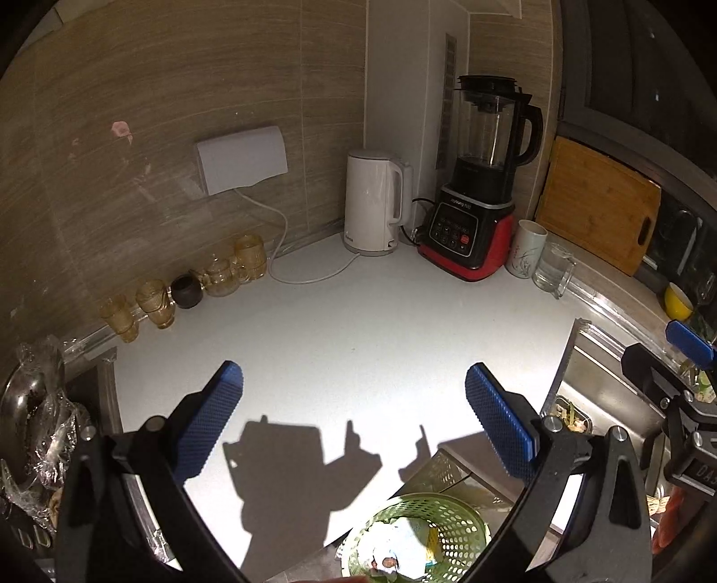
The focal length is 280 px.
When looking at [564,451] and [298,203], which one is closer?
[564,451]

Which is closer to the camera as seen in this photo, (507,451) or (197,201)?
(507,451)

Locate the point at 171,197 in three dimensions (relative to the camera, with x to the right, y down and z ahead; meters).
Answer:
(-0.371, -0.192, 0.447)

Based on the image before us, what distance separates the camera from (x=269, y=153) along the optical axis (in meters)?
0.508

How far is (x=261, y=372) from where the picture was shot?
1.398 feet

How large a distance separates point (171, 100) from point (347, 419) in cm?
64.0

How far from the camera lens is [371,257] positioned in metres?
0.699

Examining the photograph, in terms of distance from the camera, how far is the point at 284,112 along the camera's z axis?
1.695ft

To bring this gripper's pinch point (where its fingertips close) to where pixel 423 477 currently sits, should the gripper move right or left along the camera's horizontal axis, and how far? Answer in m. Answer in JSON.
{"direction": "right", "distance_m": 0.091}

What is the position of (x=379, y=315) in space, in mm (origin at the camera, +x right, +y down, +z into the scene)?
(50, 46, 535)

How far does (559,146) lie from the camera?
555 mm

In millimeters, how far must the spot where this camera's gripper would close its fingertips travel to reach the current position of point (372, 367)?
325

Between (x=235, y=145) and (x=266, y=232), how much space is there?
0.811 ft

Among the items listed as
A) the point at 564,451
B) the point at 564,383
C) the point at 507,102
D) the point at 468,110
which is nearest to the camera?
the point at 564,451

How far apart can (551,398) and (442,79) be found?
28.98 inches

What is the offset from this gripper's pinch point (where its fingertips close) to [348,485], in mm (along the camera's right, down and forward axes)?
(-7, 212, 161)

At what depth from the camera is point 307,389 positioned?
40.6cm

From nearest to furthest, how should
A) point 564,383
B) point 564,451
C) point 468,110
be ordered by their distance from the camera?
1. point 564,451
2. point 468,110
3. point 564,383

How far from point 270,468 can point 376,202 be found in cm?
56.6

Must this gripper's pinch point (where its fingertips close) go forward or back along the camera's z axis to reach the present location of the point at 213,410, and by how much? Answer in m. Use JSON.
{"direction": "back", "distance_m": 0.047}

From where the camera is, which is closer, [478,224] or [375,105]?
[478,224]

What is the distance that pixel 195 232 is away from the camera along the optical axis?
1.724ft

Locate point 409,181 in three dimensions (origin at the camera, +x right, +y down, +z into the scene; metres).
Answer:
(0.119, -0.238, 0.553)

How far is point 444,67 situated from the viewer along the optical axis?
48.4cm

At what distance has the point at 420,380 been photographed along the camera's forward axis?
0.420 m

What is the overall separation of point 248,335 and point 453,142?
0.714 m

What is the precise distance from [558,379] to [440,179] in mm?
590
